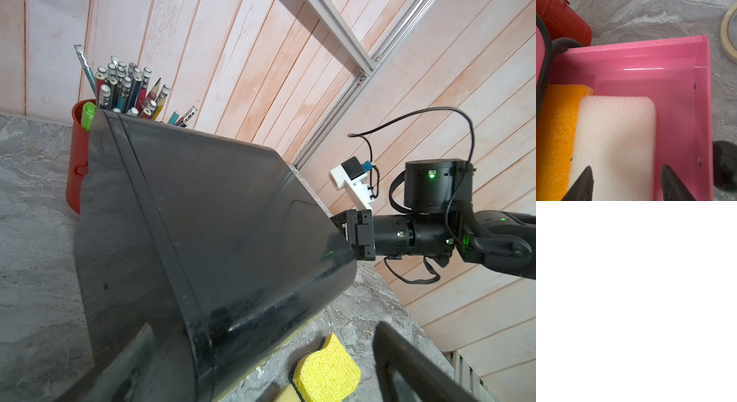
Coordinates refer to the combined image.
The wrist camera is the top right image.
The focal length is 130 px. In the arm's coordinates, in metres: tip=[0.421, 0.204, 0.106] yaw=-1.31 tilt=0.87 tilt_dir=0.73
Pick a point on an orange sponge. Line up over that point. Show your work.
Orange sponge: at (556, 140)
Spot straight below the gripper: (634, 171)
Error right in the picture ~ -0.079 m
Error up in the picture ~ 0.020 m
Picture right, in the arm's axes = (cos(yaw), sin(yaw)) = (cos(-1.31), sin(-1.31)) = (0.258, -0.966)
Picture up, in the arm's axes = (-sin(yaw), cos(yaw)) = (0.966, 0.258)
Move = error right * picture right + error up * picture up = -0.079 * (0.258, -0.966) + 0.020 * (0.966, 0.258) = (-0.001, 0.081) m
Goal = tip + move = (0.421, 0.204) + (-0.001, 0.081) = (0.420, 0.285) m
Distance to move = sqrt((-0.001)**2 + 0.081**2) = 0.081 m
Lined up before moving (within 0.02 m)? 0.081 >= 0.02, so no
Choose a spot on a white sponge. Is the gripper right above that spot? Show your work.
White sponge: at (614, 137)
Spot straight below the gripper: (634, 171)
Error right in the picture ~ -0.013 m
Error up in the picture ~ 0.023 m
Picture right, in the arm's axes = (cos(yaw), sin(yaw)) = (cos(-1.31), sin(-1.31)) = (0.258, -0.966)
Picture up, in the arm's axes = (-sin(yaw), cos(yaw)) = (0.966, 0.258)
Move = error right * picture right + error up * picture up = -0.013 * (0.258, -0.966) + 0.023 * (0.966, 0.258) = (0.019, 0.018) m
Goal = tip + move = (0.421, 0.204) + (0.019, 0.018) = (0.440, 0.222) m
Distance to move = sqrt(0.019**2 + 0.018**2) = 0.026 m
Lined up (within 0.02 m)? 0.026 >= 0.02, so no
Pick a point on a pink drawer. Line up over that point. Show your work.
Pink drawer: at (652, 62)
Spot straight below the gripper: (634, 171)
Error right in the picture ~ 0.014 m
Error up in the picture ~ 0.088 m
Picture right, in the arm's axes = (cos(yaw), sin(yaw)) = (cos(-1.31), sin(-1.31)) = (0.258, -0.966)
Picture up, in the arm's axes = (-sin(yaw), cos(yaw)) = (0.966, 0.258)
Move = error right * picture right + error up * picture up = 0.014 * (0.258, -0.966) + 0.088 * (0.966, 0.258) = (0.089, 0.009) m
Goal = tip + move = (0.421, 0.204) + (0.089, 0.009) = (0.510, 0.213) m
Distance to move = sqrt(0.089**2 + 0.009**2) = 0.089 m
Lined up before moving (within 0.02 m)? 0.089 >= 0.02, so no
